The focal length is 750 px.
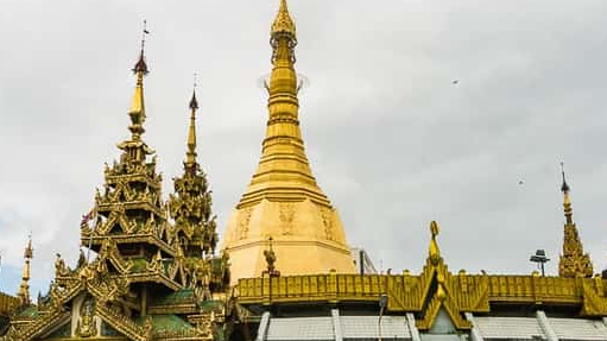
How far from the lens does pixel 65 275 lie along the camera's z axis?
1136 inches

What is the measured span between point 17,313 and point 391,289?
15555 mm

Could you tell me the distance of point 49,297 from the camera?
29170 mm

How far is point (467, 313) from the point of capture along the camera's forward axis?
30.3 metres

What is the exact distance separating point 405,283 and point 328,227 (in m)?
17.1

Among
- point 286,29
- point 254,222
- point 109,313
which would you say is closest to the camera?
point 109,313

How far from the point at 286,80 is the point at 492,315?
26701 millimetres

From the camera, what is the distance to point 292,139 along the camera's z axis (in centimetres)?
5136

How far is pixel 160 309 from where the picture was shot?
29.5 meters

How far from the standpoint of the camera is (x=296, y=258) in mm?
44934

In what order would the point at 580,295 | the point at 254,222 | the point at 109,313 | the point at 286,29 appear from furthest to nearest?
the point at 286,29
the point at 254,222
the point at 580,295
the point at 109,313

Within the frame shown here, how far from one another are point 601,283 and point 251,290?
48.2 feet

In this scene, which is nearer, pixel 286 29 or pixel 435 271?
pixel 435 271

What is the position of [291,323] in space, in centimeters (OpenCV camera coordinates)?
(-48, 621, 3028)

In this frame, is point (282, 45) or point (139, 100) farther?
point (282, 45)

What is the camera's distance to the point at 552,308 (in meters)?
32.3

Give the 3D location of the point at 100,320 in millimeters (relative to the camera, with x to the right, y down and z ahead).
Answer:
(-7482, 5514, 27128)

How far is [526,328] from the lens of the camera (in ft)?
100.0

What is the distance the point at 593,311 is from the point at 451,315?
246 inches

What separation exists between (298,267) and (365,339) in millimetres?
15557

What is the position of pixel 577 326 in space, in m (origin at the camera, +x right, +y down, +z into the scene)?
(11.17, 6.36, 31.24)

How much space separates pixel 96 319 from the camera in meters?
27.2

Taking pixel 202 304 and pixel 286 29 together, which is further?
pixel 286 29
